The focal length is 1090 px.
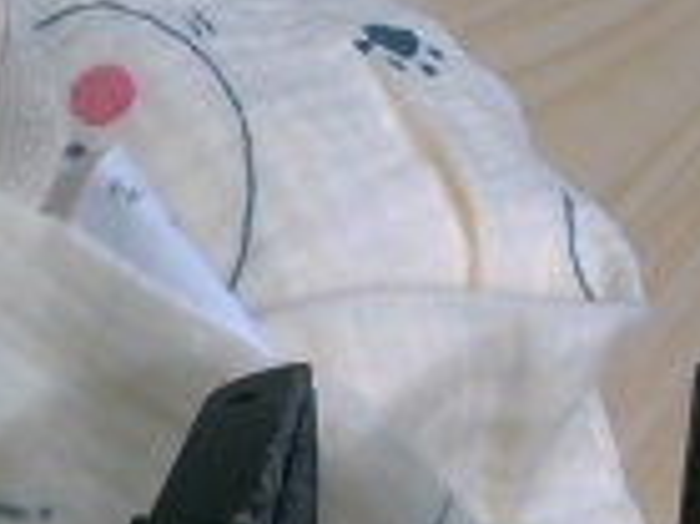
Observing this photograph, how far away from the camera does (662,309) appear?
0.741ft

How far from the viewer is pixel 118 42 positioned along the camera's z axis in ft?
0.479

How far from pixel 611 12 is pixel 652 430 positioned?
0.114 m

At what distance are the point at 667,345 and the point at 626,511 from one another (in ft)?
0.144

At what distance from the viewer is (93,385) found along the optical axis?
122 mm

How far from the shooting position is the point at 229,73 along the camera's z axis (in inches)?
5.87

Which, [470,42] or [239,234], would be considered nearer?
[239,234]

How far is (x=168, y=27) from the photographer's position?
15.1cm

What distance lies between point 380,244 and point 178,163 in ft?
0.091

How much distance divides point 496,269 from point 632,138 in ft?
0.364

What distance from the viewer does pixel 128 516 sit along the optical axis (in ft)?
0.334

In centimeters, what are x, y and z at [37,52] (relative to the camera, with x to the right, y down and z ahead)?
(-3.9, -2.6, 14.1)

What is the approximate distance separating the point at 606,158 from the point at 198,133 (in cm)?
12.7

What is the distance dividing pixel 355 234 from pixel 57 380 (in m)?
0.043

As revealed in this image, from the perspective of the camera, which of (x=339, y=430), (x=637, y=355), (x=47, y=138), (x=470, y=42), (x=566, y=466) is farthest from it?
(x=470, y=42)

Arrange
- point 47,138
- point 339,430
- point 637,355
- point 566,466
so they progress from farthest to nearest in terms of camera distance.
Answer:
point 637,355
point 566,466
point 47,138
point 339,430

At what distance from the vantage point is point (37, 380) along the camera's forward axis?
12.1cm

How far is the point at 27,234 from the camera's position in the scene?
0.126 meters

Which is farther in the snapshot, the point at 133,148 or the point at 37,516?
the point at 133,148

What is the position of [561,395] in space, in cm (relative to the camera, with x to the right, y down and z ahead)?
(2.8, 1.8, 14.4)

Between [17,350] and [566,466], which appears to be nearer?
[17,350]

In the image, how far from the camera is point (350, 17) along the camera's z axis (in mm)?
173

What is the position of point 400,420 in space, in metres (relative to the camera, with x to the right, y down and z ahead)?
(0.006, 0.019, 0.129)
